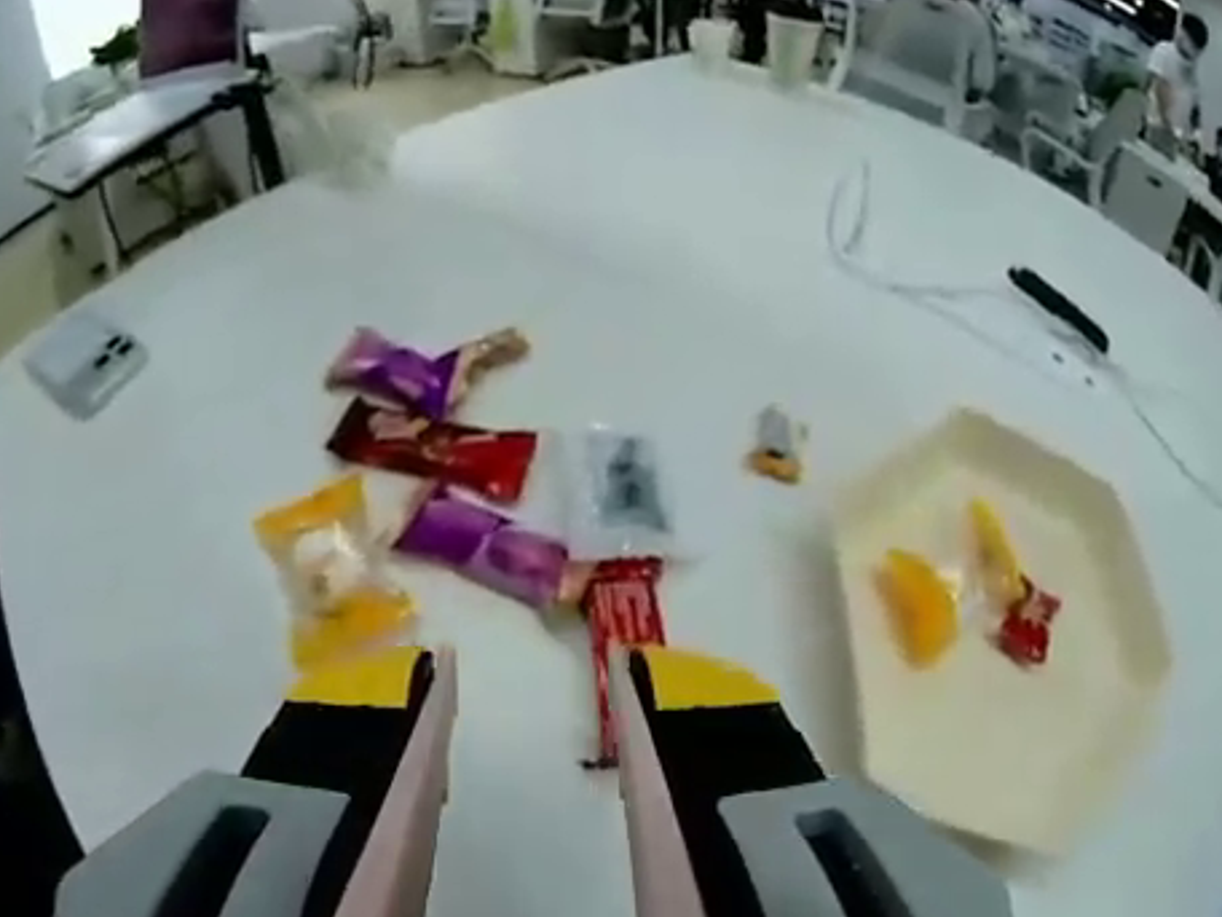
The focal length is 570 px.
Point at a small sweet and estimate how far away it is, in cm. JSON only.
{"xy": [459, 534], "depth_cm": 21.4}
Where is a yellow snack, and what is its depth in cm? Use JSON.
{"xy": [912, 588], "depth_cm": 17.6}
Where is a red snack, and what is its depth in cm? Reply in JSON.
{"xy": [489, 462], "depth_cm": 24.6}
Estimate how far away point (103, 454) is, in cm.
27.2
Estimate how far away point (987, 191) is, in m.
0.50
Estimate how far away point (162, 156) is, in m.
2.50
